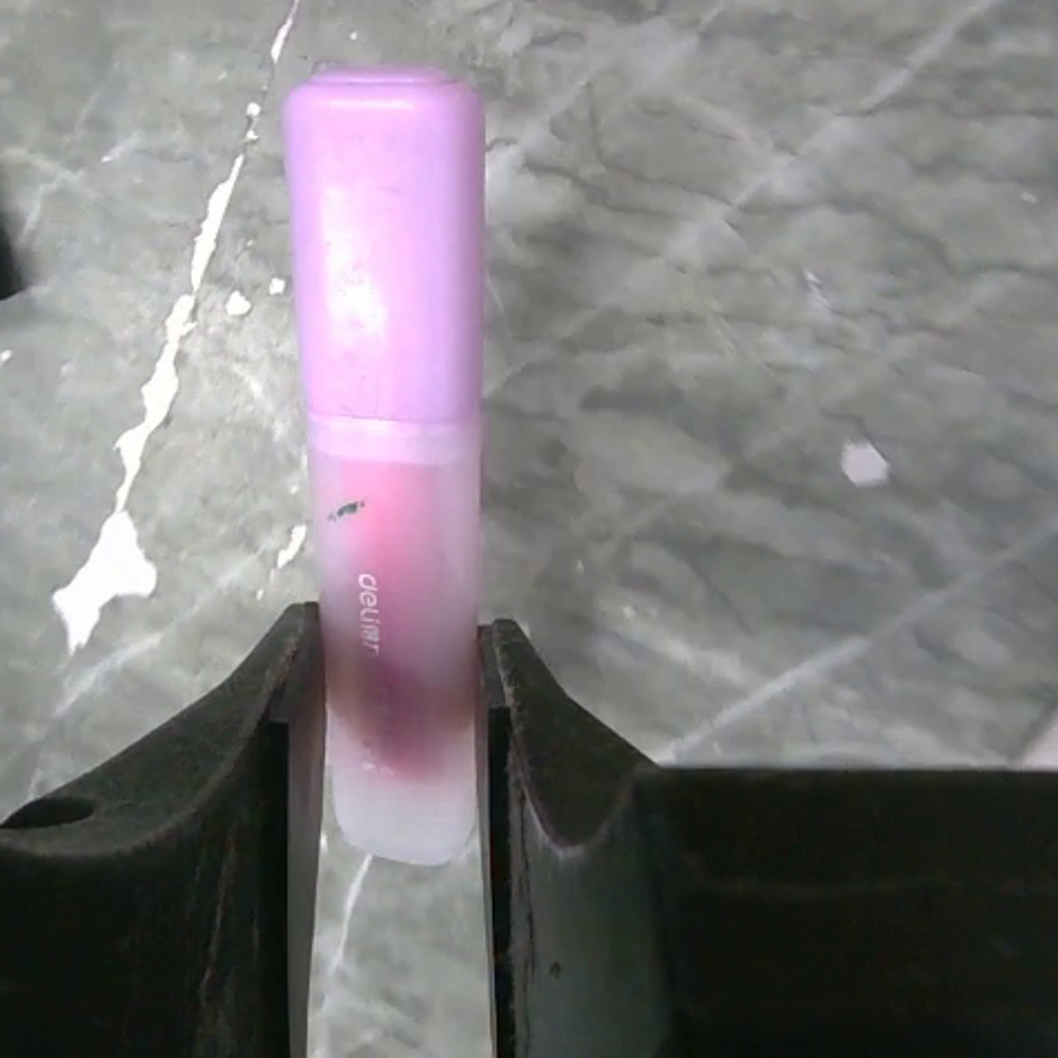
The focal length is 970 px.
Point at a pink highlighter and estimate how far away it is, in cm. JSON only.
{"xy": [381, 128], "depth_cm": 10.4}
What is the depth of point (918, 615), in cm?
16.7
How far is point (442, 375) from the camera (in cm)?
11.7
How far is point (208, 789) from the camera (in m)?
0.08
